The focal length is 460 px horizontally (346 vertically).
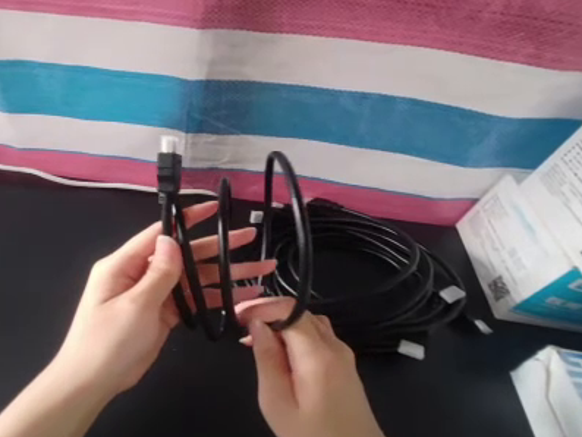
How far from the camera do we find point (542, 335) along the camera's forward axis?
1.495ft

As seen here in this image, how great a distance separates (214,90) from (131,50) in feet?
0.272

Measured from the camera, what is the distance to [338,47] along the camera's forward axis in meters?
0.351

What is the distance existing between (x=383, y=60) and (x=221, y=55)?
129 mm

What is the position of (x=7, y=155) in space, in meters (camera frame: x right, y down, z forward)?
(-0.312, -0.089, 0.451)

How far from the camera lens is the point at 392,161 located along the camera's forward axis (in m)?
0.481

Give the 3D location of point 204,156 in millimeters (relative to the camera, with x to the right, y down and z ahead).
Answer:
(-87, -83, 445)

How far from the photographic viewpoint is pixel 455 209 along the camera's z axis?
21.22 inches

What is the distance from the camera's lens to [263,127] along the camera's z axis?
41.7cm

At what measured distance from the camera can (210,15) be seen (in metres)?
0.307

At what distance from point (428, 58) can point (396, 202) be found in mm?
216

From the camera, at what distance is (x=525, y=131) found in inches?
16.79

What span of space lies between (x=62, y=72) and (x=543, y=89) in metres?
0.393

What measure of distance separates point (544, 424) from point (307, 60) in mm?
374

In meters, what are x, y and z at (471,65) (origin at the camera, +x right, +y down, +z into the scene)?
(0.138, -0.159, 0.368)

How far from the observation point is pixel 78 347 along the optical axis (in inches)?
8.45

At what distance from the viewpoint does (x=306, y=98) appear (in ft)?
1.289

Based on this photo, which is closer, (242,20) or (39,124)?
(242,20)

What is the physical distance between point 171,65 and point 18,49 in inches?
5.05
